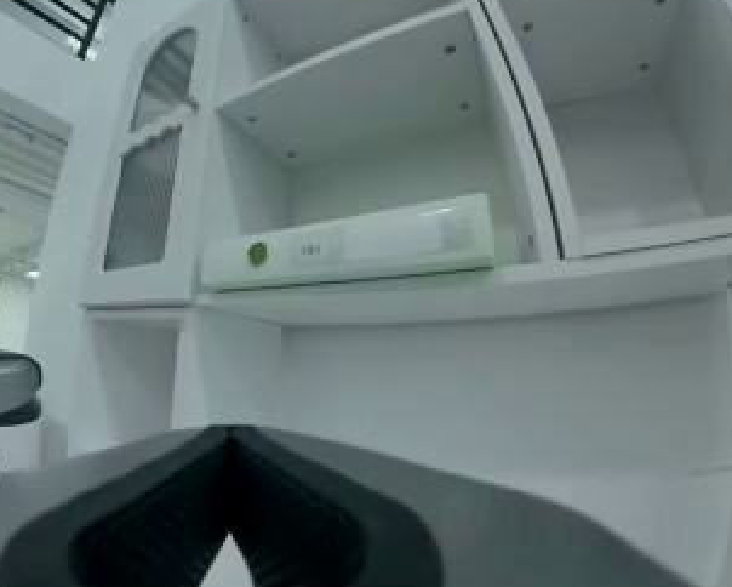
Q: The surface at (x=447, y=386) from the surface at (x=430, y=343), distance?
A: Somewhere around 6.7 centimetres.
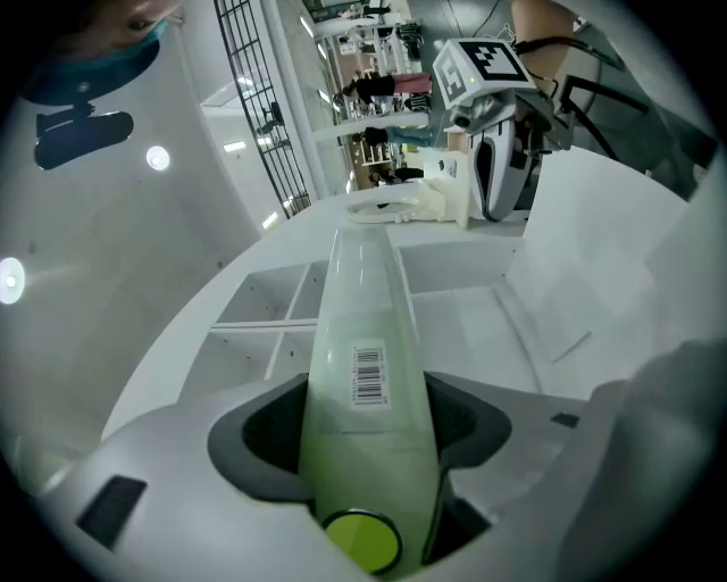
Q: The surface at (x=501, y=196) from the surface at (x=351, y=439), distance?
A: Somewhere around 23.0 centimetres.
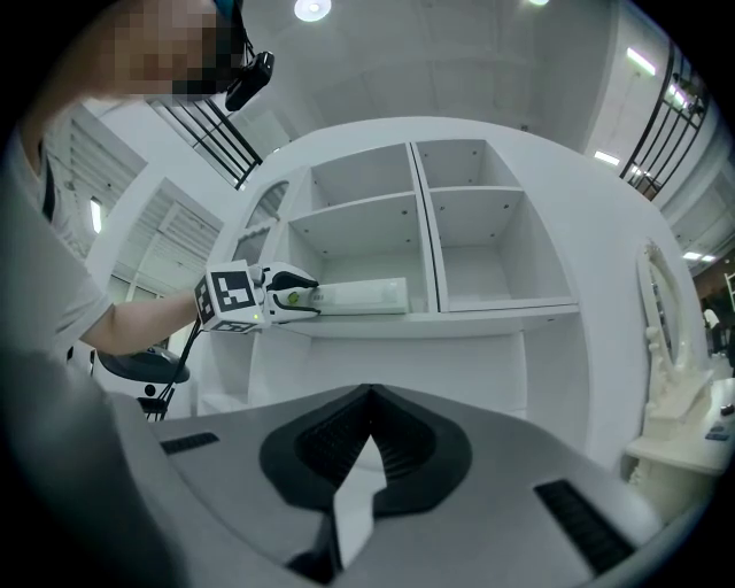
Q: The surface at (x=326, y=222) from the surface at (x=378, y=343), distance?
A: Somewhere around 40.9 centimetres.
